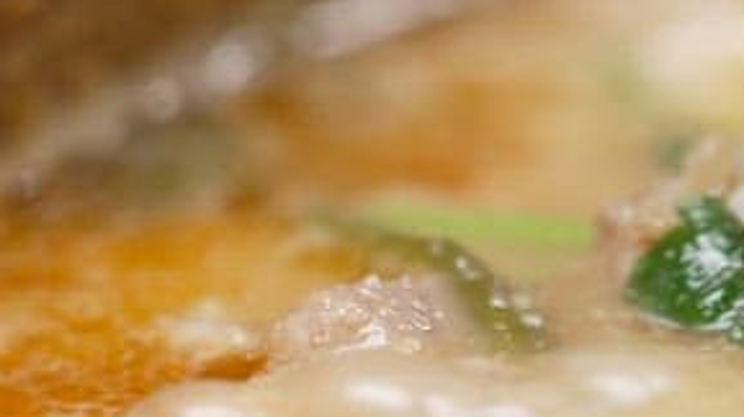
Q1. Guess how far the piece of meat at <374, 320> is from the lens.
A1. It's 17 inches away.

